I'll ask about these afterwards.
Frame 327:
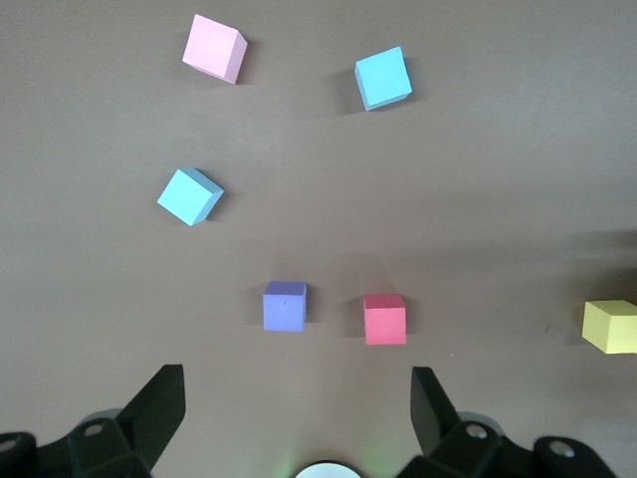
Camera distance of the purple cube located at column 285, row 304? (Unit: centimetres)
Around 59 cm
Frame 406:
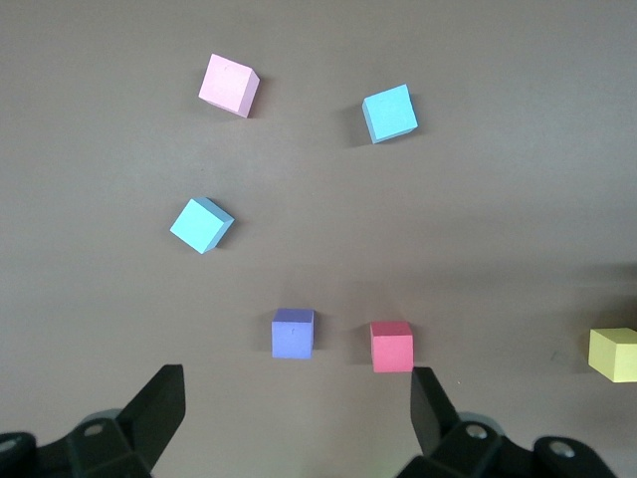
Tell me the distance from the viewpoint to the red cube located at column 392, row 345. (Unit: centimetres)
Around 58 cm
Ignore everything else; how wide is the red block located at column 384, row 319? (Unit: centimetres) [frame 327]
Around 6 cm
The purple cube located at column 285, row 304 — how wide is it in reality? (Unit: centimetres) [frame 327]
Around 7 cm
